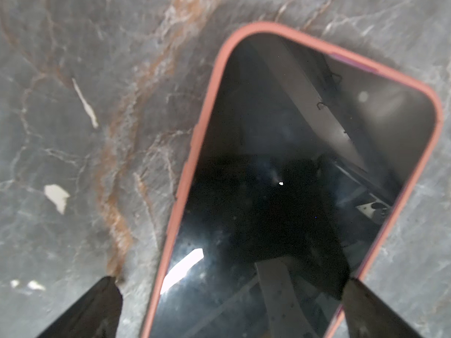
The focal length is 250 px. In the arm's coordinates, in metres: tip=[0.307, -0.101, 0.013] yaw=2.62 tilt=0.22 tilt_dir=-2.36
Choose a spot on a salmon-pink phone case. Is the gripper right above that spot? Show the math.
Salmon-pink phone case: at (343, 55)
Where the gripper would land: (234, 284)
Gap right in the image ≈ 0.034 m
Gap up in the image ≈ 0.079 m
Image right, in the arm's axes = (cos(yaw), sin(yaw)) = (cos(2.62), sin(2.62)) = (-0.867, 0.498)
Image up, in the arm's axes = (-sin(yaw), cos(yaw)) = (-0.498, -0.867)
Move = gap right × image right + gap up × image up = 0.034 × (-0.867, 0.498) + 0.079 × (-0.498, -0.867) = (-0.069, -0.052) m
Goal = tip + move = (0.307, -0.101) + (-0.069, -0.052) = (0.238, -0.153) m
Length of the move = √((-0.069)² + (-0.052)²) = 0.086 m
Lined up (within 0.02 m)? 0.086 ≥ 0.02, so no
